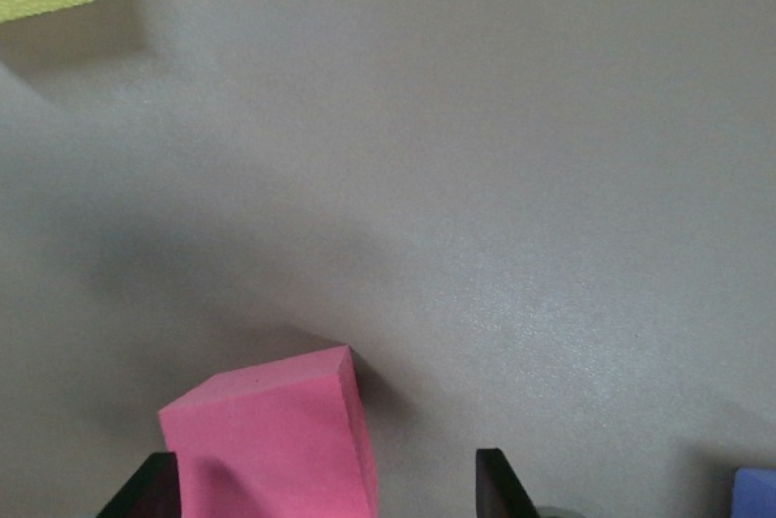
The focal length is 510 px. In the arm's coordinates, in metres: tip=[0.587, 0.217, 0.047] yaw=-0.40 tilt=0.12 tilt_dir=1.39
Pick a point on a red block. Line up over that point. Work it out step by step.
Red block: pixel (277, 482)
Where the gripper would land: (328, 457)
Offset right in the picture ≈ -0.016 m
Offset up in the picture ≈ -0.004 m
Picture right, in the arm's axes = (cos(yaw), sin(yaw)) = (cos(-0.40), sin(-0.40)) = (0.921, -0.389)
Picture up, in the arm's axes = (-sin(yaw), cos(yaw)) = (0.389, 0.921)
Move = offset right × picture right + offset up × picture up = -0.016 × (0.921, -0.389) + (-0.004) × (0.389, 0.921) = (-0.016, 0.003) m
Target = tip + move = (0.587, 0.217) + (-0.016, 0.003) = (0.571, 0.220) m
Distance to move = √((-0.016)² + 0.003²) = 0.016 m
Already lined up (within 0.02 m)? 0.016 < 0.02, so yes
